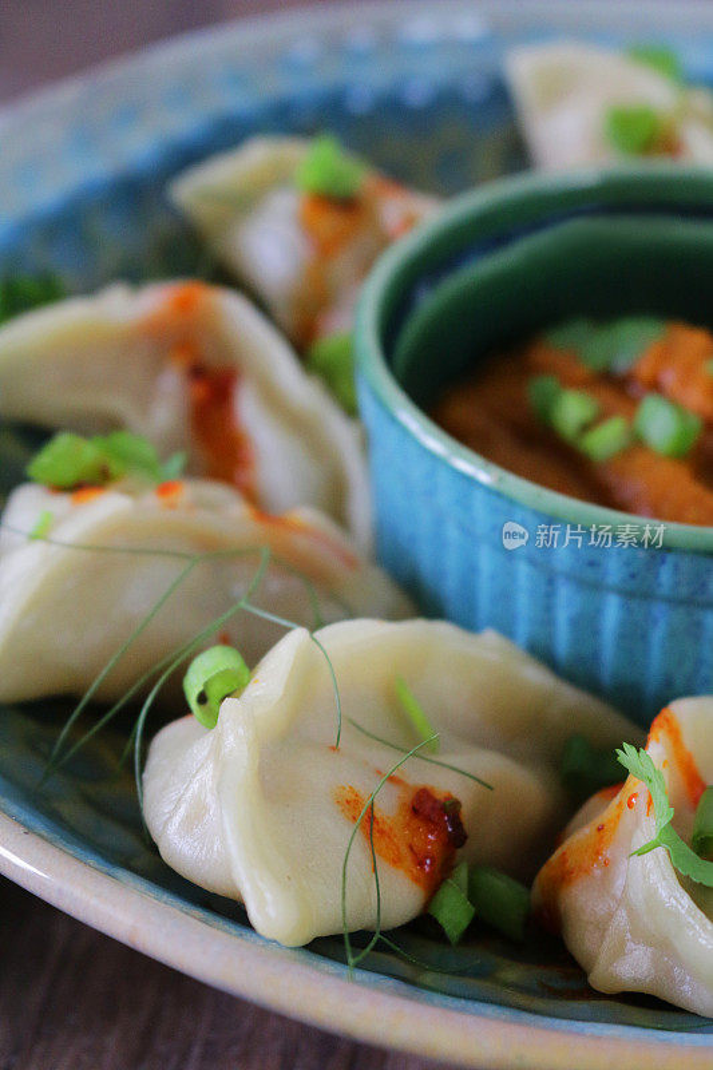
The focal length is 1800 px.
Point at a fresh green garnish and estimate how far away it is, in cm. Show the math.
Position in the image: (99, 460)
Edge pixels: (30, 462), (183, 458)
Size in the image = sqrt((183 - 30)^2 + (462 - 458)^2) = 153 px
True size: about 2.8 cm
Distance = focal length * true size / size in the image = 1800 * 2.8 / 153 = 32.9 cm
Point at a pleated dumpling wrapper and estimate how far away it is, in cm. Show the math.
Position in the image: (316, 788)
Edge pixels: (151, 832), (609, 708)
Size in the image = sqrt((609 - 151)^2 + (832 - 708)^2) = 474 px
True size: about 7.3 cm
Distance = focal length * true size / size in the image = 1800 * 7.3 / 474 = 27.7 cm
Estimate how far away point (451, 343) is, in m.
0.36
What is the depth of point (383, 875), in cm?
26.6
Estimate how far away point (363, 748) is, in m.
0.28
